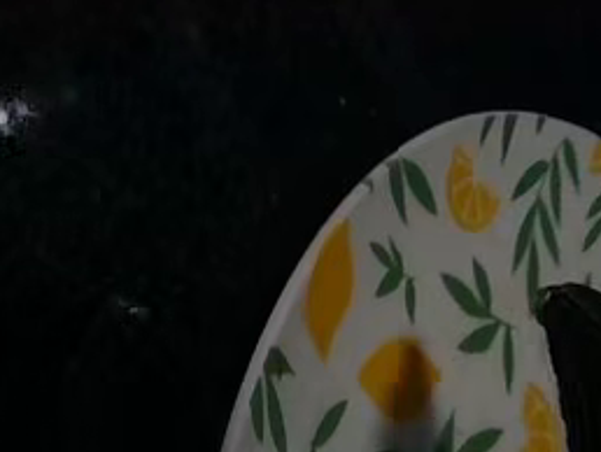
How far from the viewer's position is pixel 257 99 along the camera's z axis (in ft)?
0.51

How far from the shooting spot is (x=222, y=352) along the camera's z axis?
13.8 centimetres

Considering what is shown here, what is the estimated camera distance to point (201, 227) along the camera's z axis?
140mm

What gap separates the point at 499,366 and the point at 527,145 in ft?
0.13

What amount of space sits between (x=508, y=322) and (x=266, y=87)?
2.21 inches

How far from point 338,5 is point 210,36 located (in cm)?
3.5

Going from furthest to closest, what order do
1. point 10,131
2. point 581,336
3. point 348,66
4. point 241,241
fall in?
point 348,66 → point 241,241 → point 10,131 → point 581,336

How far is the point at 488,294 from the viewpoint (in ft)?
0.52

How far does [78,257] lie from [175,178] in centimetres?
2.2

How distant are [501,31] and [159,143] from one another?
105mm

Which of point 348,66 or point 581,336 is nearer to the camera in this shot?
point 581,336

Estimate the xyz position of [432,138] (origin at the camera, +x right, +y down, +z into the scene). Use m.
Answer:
(0.021, -0.014, 0.151)

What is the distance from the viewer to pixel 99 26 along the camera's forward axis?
134mm

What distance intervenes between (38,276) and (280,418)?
0.04m

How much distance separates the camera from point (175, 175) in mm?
139

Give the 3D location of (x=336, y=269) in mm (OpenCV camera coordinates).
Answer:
(5, 6, 139)

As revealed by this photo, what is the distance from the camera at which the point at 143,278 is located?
13.1 cm

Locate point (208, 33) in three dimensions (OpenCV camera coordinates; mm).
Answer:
(-15, -31, 149)

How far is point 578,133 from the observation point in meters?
0.18

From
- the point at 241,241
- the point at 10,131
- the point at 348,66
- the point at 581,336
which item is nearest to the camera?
the point at 581,336

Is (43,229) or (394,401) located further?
(394,401)

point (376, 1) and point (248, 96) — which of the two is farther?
point (376, 1)

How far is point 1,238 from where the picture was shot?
0.384 ft
